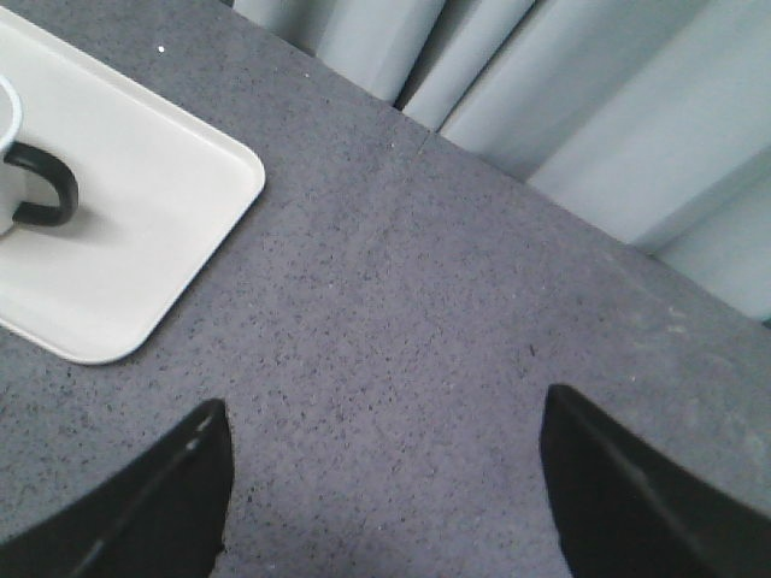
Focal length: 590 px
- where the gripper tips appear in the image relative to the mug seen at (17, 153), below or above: below
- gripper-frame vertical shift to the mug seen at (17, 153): up 1.7 cm
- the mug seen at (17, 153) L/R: left
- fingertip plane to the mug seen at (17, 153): 23.8 cm
